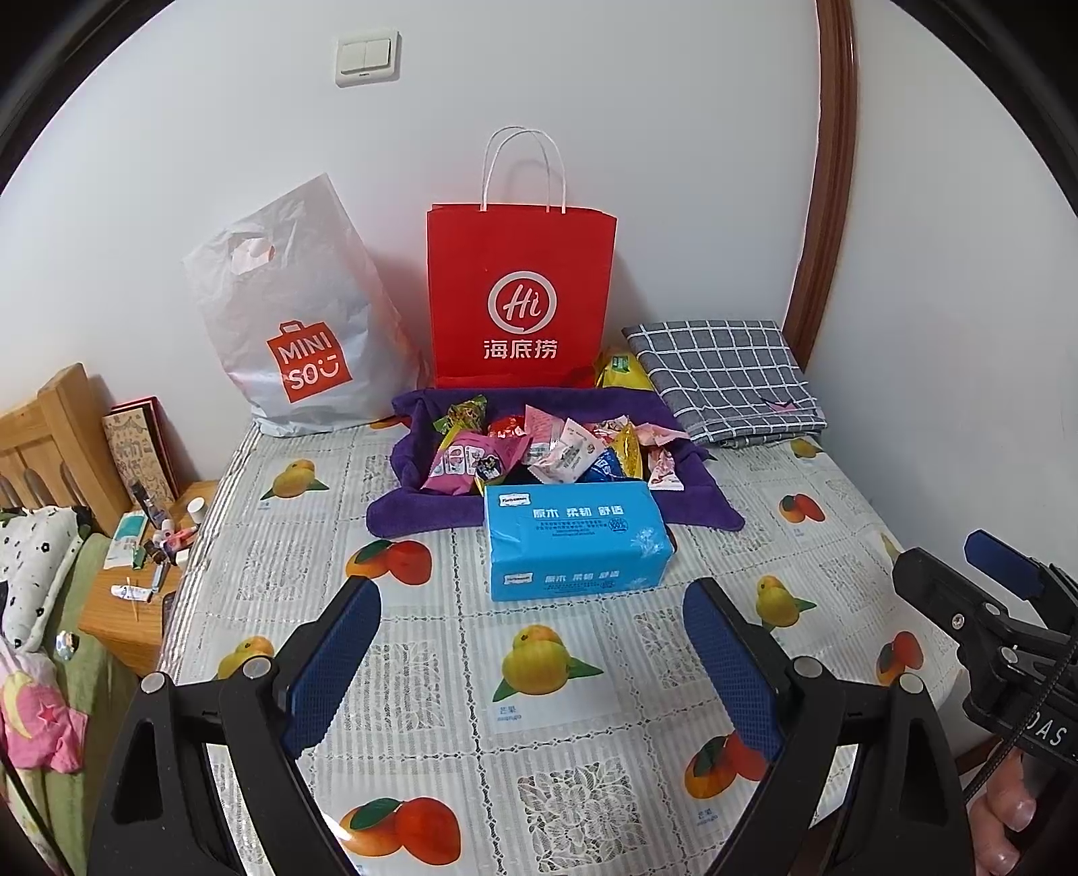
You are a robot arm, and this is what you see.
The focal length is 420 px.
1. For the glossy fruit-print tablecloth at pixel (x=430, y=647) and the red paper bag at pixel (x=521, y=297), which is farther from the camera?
the red paper bag
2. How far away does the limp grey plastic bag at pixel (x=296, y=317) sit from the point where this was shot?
39 centimeters
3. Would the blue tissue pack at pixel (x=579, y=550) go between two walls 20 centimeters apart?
yes
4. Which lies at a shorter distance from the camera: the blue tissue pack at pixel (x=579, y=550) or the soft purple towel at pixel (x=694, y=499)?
the blue tissue pack
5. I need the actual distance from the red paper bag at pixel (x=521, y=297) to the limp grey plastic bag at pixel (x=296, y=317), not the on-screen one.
27 centimeters
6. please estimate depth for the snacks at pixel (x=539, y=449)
44 centimeters
